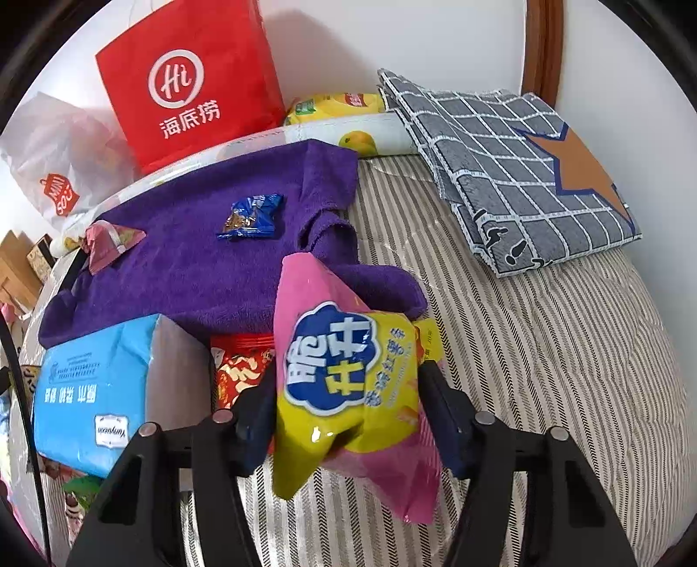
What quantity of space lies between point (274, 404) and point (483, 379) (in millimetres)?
112

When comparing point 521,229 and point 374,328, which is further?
point 521,229

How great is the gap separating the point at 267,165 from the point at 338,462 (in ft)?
0.899

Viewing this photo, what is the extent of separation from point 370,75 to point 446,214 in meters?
0.316

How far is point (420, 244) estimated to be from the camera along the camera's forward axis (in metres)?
0.196

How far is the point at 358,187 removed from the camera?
0.247m

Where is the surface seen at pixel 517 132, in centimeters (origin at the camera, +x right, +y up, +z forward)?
(20.4, 20.5, 24.3)

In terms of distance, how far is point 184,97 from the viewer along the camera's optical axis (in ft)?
0.696

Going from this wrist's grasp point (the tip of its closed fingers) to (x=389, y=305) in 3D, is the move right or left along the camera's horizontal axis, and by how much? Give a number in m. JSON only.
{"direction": "right", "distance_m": 0.019}

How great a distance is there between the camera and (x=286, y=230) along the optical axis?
0.657 ft

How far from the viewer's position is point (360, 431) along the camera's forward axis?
0.077m

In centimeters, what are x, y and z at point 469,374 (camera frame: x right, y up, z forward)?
(6.5, -4.3, 13.7)

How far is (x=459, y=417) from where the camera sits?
0.072m

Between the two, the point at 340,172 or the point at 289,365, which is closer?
the point at 289,365

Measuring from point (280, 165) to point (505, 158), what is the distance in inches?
9.18

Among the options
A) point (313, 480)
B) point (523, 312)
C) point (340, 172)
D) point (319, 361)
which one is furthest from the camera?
point (340, 172)

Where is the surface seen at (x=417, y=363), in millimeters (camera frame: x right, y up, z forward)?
(24, -25, 98)

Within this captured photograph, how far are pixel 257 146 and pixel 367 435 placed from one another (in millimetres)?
291

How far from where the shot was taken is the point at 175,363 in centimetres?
11.1

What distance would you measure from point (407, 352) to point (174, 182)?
318 millimetres

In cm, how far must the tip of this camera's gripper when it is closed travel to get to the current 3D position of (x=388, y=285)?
5.1

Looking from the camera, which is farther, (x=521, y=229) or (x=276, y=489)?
(x=521, y=229)

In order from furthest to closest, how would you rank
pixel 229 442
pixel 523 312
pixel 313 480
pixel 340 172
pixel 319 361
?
pixel 340 172
pixel 523 312
pixel 313 480
pixel 319 361
pixel 229 442

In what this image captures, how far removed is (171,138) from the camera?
0.834ft

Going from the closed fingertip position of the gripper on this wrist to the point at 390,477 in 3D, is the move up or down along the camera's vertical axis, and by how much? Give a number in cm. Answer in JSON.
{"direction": "down", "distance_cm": 2.9}

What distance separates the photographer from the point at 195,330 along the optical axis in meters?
0.132

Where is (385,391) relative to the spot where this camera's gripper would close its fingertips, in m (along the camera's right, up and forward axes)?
(0.009, 0.006, -0.046)
